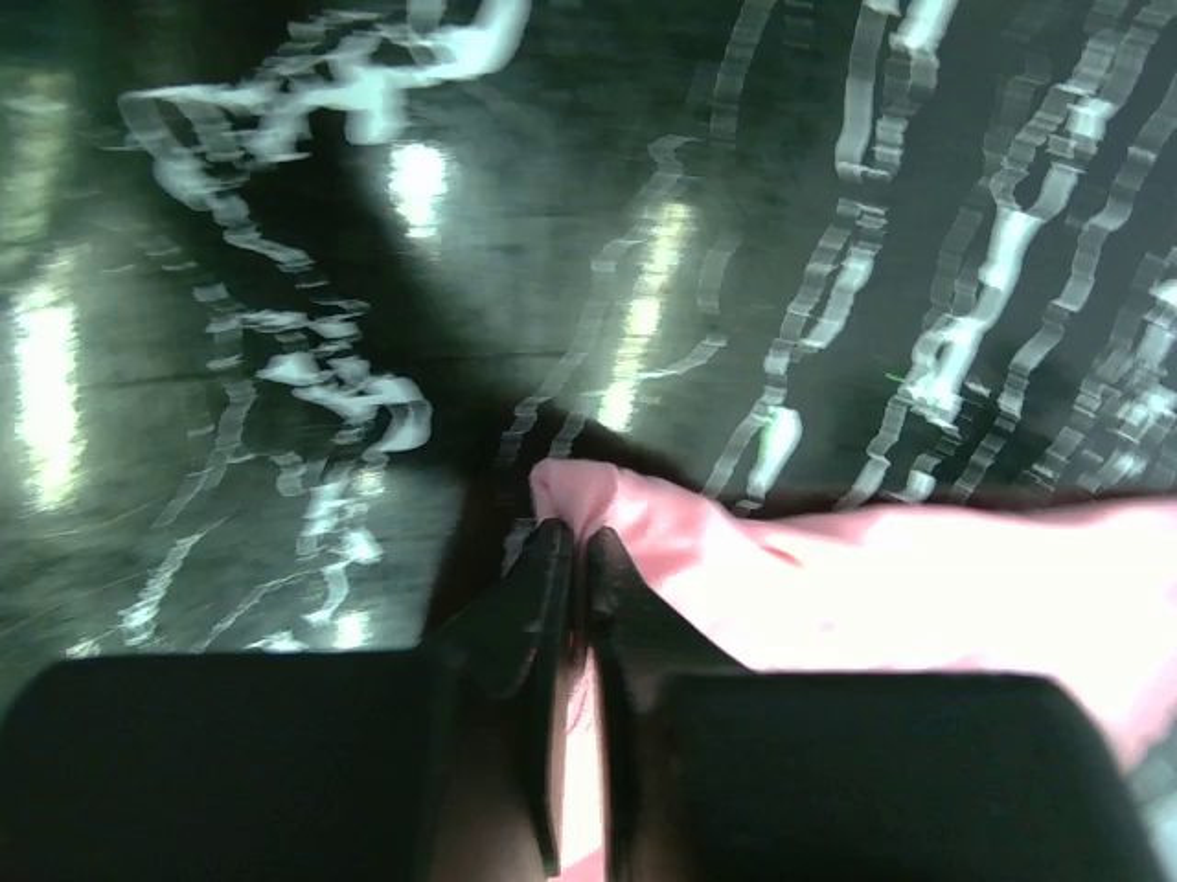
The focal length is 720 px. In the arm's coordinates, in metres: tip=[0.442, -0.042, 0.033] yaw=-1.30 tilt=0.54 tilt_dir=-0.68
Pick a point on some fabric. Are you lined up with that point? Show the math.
Fabric: pixel (1056, 592)
Where the gripper would land: (578, 536)
Offset right in the picture ≈ 0.225 m
Offset up in the picture ≈ -0.111 m
Picture right, in the arm's axes = (cos(yaw), sin(yaw)) = (cos(-1.30), sin(-1.30)) = (0.267, -0.964)
Picture up, in the arm's axes = (-sin(yaw), cos(yaw)) = (0.964, 0.267)
Move = offset right × picture right + offset up × picture up = 0.225 × (0.267, -0.964) + (-0.111) × (0.964, 0.267) = (-0.047, -0.247) m
Target = tip + move = (0.442, -0.042) + (-0.047, -0.247) = (0.395, -0.289) m
Length of the move = √((-0.047)² + (-0.247)²) = 0.251 m
Lined up (within 0.02 m)? 0.251 ≥ 0.02, so no
